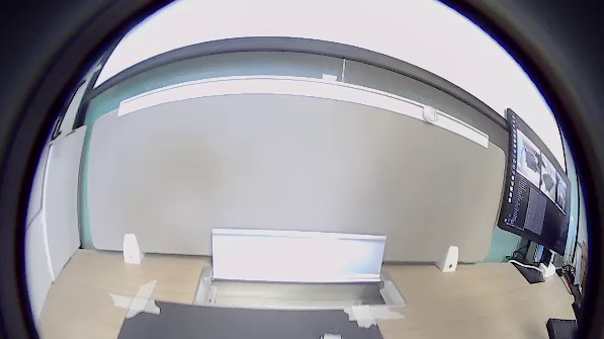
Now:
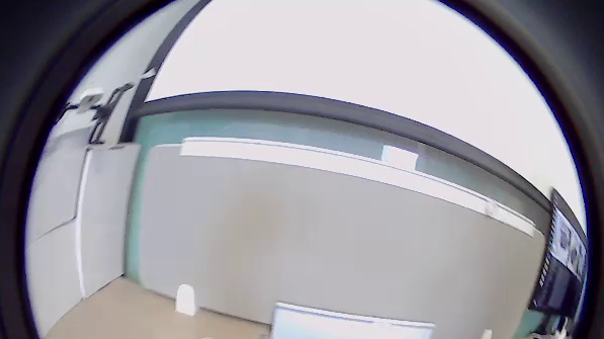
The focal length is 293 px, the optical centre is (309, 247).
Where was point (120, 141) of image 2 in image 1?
[74, 127]
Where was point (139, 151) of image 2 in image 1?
[86, 129]
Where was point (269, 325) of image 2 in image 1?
[210, 256]
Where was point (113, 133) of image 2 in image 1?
[69, 122]
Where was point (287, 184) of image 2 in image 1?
[213, 113]
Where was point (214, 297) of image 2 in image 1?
[155, 241]
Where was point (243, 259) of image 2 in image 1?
[177, 193]
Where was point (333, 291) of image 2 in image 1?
[268, 210]
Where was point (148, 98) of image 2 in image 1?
[96, 84]
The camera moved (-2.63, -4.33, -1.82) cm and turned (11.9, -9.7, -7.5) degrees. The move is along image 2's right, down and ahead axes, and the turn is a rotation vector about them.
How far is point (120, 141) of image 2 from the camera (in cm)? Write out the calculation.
Same point in image 1: (74, 127)
Lens distortion: too large to triangulate
Depth by eye ≈ 46.9 cm
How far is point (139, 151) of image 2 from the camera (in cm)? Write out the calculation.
Same point in image 1: (86, 129)
Lens distortion: too large to triangulate
Depth by eye ≈ 51.5 cm
